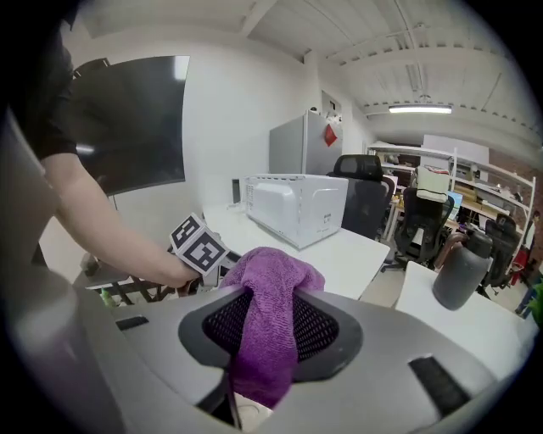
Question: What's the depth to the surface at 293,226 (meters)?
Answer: 0.422

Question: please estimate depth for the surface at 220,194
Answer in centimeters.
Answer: 113.3

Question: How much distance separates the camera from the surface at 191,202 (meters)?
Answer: 1.009

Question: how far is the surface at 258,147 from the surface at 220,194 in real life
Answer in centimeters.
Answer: 60.4

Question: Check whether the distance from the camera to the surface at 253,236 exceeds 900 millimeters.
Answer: no

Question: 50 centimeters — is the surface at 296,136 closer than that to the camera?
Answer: no

